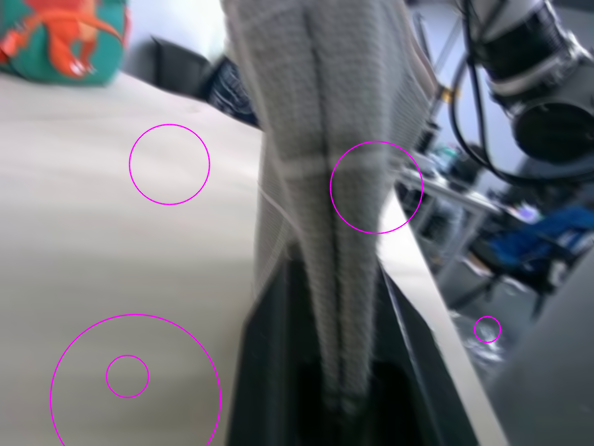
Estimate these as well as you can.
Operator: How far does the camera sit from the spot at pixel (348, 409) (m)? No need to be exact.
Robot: The depth is 0.06 m.
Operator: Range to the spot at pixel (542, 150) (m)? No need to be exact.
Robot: Depth: 0.31 m.
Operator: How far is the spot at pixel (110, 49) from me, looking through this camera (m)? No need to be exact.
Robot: Around 0.48 m.
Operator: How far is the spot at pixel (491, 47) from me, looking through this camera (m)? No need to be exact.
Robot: Close to 0.29 m.
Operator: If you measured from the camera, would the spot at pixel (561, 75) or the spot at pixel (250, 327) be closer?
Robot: The spot at pixel (250, 327) sits closer.
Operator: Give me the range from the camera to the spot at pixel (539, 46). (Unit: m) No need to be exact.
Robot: The spot at pixel (539, 46) sits about 0.28 m away.
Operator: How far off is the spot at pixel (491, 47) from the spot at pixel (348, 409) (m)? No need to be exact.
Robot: approx 0.33 m
